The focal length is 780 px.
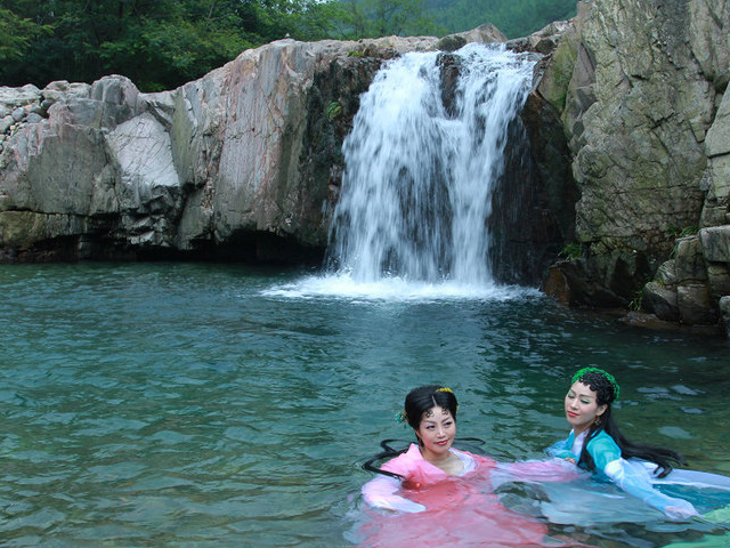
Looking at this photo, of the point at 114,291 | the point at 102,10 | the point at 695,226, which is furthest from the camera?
the point at 102,10

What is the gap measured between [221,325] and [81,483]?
548 centimetres

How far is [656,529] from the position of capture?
4.19 meters

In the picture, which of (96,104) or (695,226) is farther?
(96,104)

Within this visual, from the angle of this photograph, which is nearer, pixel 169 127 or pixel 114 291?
pixel 114 291

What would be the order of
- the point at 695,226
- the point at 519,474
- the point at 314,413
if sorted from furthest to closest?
the point at 695,226 > the point at 314,413 > the point at 519,474

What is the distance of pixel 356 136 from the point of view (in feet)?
53.8

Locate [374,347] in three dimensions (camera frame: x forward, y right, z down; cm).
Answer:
(913, 11, 86)

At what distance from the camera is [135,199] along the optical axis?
18.8 metres

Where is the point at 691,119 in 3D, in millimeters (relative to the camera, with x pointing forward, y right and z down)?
(10435, 4293, -2027)

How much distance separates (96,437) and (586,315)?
7334 millimetres

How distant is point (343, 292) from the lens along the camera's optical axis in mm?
13798

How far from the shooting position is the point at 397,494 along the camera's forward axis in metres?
4.66

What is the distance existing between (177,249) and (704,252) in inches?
509

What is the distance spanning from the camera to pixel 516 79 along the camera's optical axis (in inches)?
568

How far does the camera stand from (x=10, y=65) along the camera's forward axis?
103 ft

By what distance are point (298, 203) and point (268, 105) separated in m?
2.39

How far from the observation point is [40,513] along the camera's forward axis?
15.0 feet

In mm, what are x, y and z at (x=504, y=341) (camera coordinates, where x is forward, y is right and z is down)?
(9417, 1677, 817)

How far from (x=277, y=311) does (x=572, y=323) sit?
425 cm

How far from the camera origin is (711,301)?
9.98 metres

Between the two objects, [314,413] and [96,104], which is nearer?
[314,413]

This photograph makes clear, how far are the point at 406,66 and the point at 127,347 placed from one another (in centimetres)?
965
